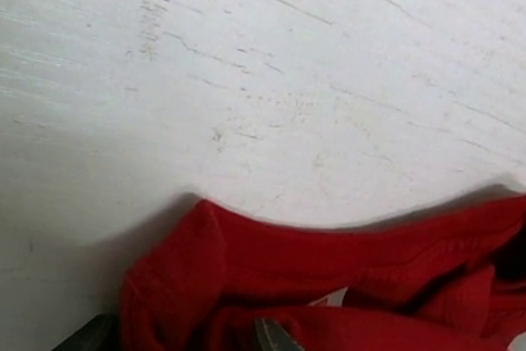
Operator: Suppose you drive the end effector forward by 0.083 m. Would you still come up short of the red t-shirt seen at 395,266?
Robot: Nope
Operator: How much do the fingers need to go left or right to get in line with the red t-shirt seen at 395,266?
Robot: Right 6.9 cm
